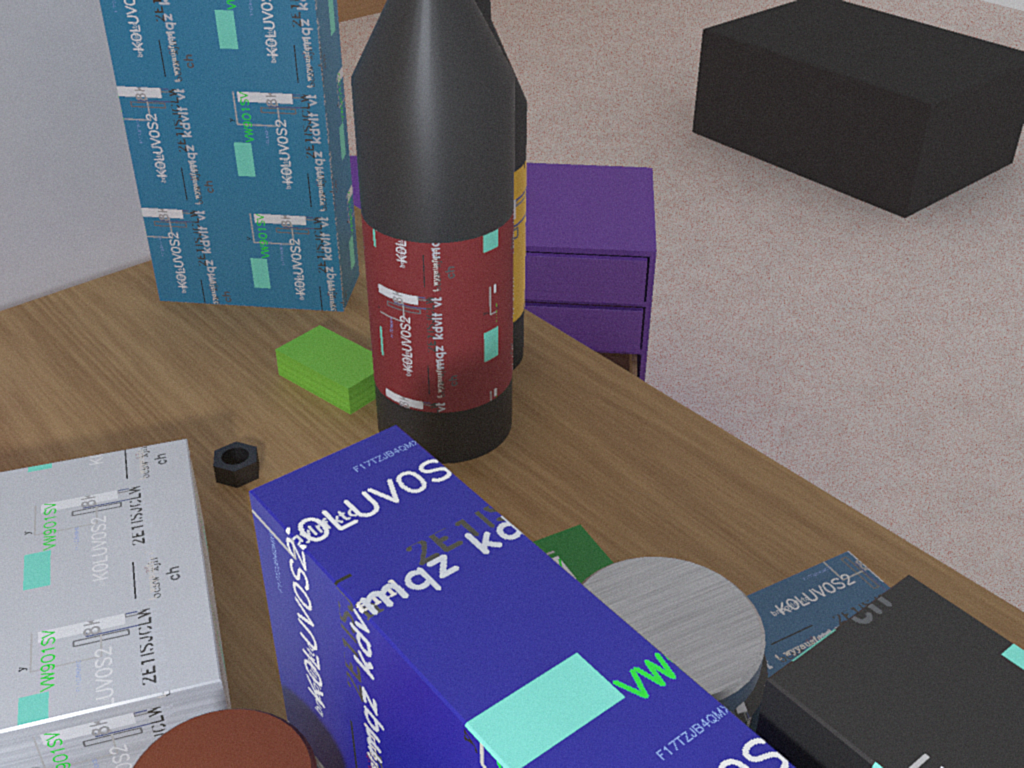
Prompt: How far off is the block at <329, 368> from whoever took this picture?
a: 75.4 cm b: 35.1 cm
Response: a

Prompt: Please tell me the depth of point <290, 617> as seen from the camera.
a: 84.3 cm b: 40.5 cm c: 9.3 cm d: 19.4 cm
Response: b

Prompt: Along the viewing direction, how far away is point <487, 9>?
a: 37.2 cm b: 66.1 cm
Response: b

